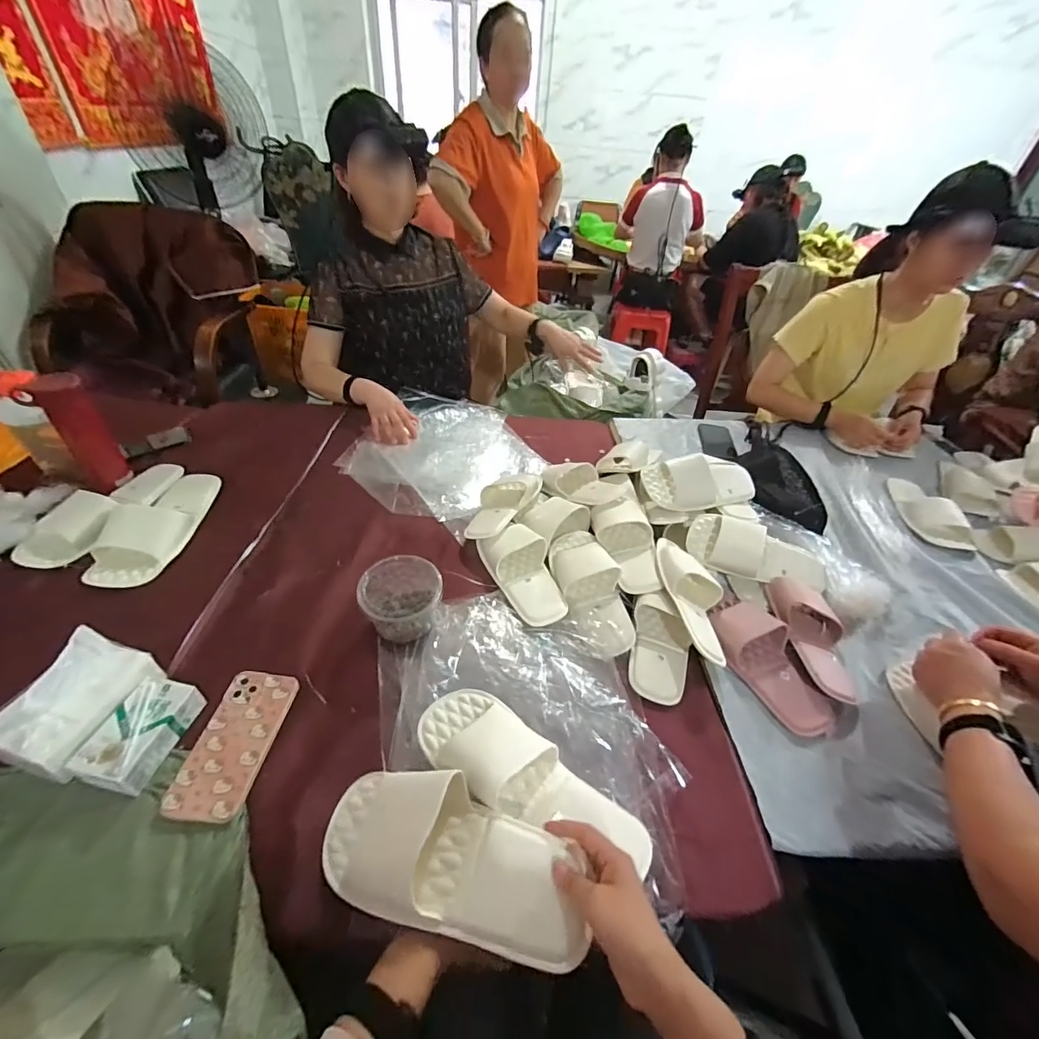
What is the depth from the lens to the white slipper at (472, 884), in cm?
41.5
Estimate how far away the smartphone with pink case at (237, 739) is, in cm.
52.6
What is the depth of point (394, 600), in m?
0.610
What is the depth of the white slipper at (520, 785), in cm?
48.8
